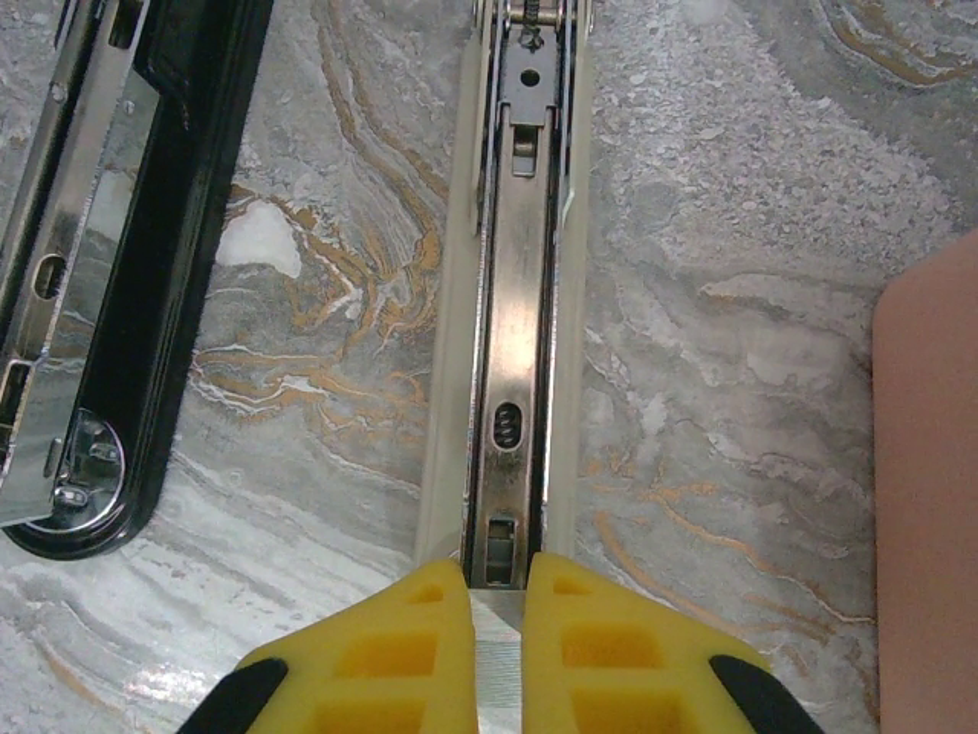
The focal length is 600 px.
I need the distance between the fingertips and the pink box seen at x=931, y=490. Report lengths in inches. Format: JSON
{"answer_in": 3.5}
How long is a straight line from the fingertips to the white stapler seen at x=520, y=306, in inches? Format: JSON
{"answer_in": 2.0}
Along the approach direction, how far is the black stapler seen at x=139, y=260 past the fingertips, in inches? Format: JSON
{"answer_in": 2.5}
